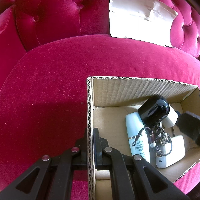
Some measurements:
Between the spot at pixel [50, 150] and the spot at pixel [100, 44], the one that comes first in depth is the spot at pixel [50, 150].
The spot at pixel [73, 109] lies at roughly 15 centimetres from the camera.
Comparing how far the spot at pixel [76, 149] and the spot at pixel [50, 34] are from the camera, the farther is the spot at pixel [50, 34].
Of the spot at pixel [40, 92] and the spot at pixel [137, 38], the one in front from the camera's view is the spot at pixel [40, 92].
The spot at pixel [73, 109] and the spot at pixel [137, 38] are 33 centimetres apart.
